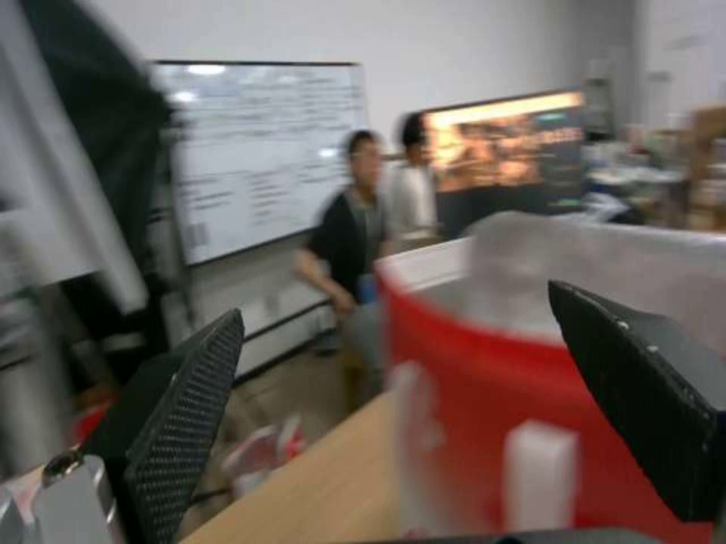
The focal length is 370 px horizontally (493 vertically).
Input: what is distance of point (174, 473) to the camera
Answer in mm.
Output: Around 79 mm
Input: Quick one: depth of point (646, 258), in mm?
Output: Around 338 mm
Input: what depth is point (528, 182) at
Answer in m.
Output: Around 1.414 m
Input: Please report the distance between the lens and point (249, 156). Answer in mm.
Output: Around 2365 mm
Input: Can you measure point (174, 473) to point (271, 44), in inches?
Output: Around 106.5 in
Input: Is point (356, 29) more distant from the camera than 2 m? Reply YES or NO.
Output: YES
